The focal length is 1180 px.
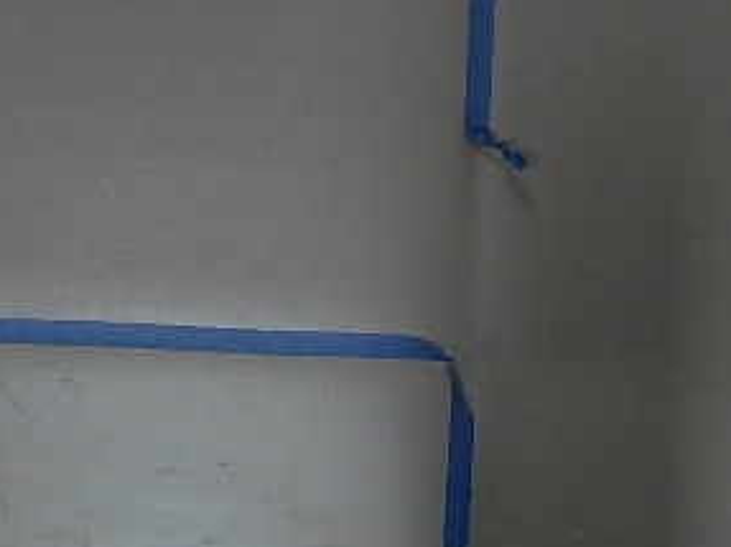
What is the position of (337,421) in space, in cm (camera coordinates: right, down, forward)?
(-1.1, 6.0, 47.5)

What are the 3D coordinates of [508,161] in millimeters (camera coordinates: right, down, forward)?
(57, -44, 469)

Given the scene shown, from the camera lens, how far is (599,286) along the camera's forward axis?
0.470 m

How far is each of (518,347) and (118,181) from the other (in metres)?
0.172

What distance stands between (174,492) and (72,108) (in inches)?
6.24

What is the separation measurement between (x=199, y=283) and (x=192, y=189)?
37mm

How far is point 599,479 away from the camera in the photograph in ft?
1.551

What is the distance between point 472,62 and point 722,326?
14.5 centimetres

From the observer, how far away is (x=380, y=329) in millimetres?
473

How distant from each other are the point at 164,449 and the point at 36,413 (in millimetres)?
53

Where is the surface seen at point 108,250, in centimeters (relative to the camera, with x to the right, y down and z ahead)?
(-10.2, -0.9, 47.6)

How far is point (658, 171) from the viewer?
0.468 meters

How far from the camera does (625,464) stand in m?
0.472

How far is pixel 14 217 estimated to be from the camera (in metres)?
0.476

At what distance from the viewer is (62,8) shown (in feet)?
1.551

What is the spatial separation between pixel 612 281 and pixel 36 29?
24.7 centimetres

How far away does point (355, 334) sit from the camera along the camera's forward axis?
474mm

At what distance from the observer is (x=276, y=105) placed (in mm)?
472
